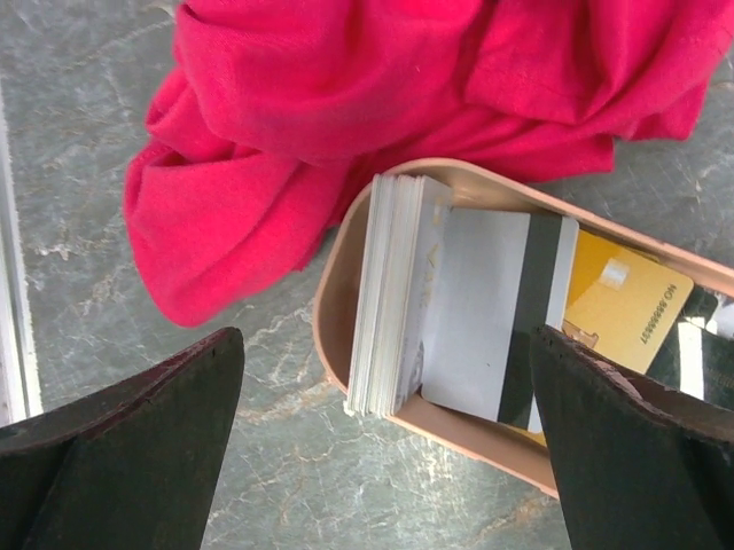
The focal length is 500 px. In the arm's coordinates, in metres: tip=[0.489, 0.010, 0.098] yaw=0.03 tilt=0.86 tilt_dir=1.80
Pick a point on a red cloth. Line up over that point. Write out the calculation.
Red cloth: pixel (320, 91)
Where the gripper would land: (402, 326)
Gap right in the picture ≈ -0.015 m
Gap up in the picture ≈ 0.070 m
Picture right, in the arm's axes = (cos(yaw), sin(yaw)) = (cos(0.03), sin(0.03)) = (1.000, 0.030)
Picture up, in the arm's axes = (-sin(yaw), cos(yaw)) = (-0.030, 1.000)
Move = gap right · picture right + gap up · picture up = -0.015 · (1.000, 0.030) + 0.070 · (-0.030, 1.000) = (-0.017, 0.070) m
Target = tip + move = (0.489, 0.010) + (-0.017, 0.070) = (0.472, 0.080) m
Length of the move = √((-0.017)² + 0.070²) = 0.072 m
Lined up already (within 0.02 m)? 0.072 ≥ 0.02, so no
